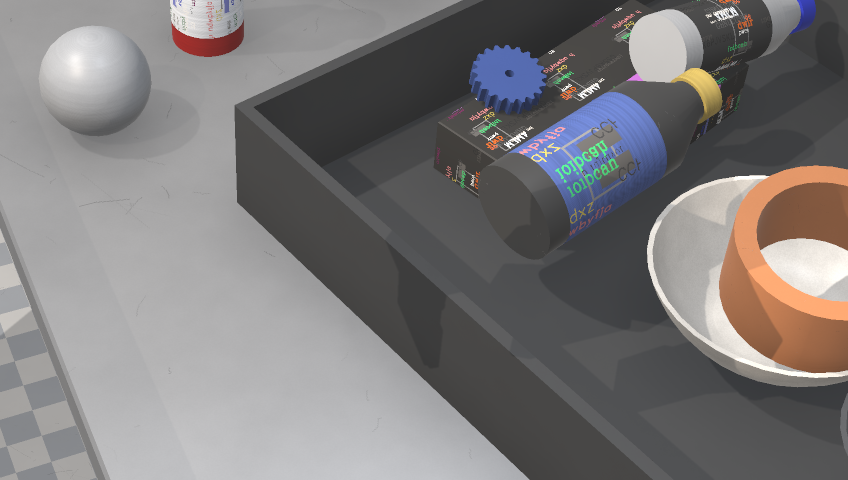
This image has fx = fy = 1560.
> For a two-finger grasp, how wide is the ball? Answer in centimetres.
To fit around the ball, the fingers should spread 6.5 cm.
> In this image, is the gear narrower than 6 cm? Return a boolean.
True
